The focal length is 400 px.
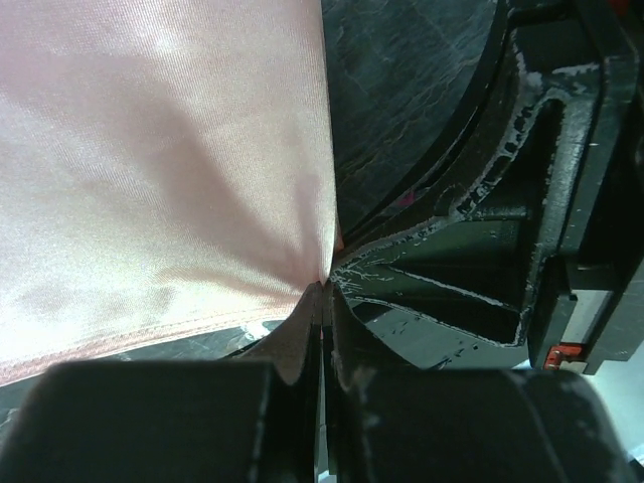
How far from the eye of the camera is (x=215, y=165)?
13.5 cm

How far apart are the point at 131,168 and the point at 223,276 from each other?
51 mm

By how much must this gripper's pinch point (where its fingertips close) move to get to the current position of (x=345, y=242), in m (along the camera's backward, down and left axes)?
(-0.006, -0.019, -0.009)

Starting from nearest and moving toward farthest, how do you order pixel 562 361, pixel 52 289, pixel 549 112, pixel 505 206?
1. pixel 549 112
2. pixel 505 206
3. pixel 562 361
4. pixel 52 289

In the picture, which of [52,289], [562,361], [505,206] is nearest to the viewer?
[505,206]

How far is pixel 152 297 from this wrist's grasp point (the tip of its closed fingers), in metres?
0.066

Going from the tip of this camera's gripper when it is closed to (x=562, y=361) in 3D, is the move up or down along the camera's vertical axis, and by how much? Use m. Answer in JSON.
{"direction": "down", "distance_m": 0.017}

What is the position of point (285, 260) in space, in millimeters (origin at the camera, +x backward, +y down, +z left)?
(-155, 7, 17)

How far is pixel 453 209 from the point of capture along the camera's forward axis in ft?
0.323

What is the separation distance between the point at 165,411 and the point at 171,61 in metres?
0.110

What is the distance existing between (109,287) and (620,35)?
0.160 meters

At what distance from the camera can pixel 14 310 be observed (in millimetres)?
138

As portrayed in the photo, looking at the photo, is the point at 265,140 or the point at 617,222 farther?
the point at 265,140

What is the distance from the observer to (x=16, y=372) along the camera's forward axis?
0.151 metres

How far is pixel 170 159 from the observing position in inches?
5.11

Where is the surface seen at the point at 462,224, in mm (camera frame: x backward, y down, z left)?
(-118, -5, -40)

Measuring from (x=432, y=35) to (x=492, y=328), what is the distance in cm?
10.6

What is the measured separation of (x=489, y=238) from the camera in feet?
0.393

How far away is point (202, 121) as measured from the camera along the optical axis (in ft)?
0.415

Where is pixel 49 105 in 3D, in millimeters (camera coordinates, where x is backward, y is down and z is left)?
(-112, -39, 79)

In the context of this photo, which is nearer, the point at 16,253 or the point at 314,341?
the point at 314,341

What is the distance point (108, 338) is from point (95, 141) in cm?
8.0

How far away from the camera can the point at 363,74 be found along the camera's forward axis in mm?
140

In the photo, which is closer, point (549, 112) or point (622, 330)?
point (549, 112)

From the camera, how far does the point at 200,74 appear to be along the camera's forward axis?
0.389 feet

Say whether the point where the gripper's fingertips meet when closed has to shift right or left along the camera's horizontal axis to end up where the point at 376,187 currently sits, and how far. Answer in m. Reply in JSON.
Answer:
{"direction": "right", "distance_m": 0.022}

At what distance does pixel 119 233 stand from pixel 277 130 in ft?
0.215
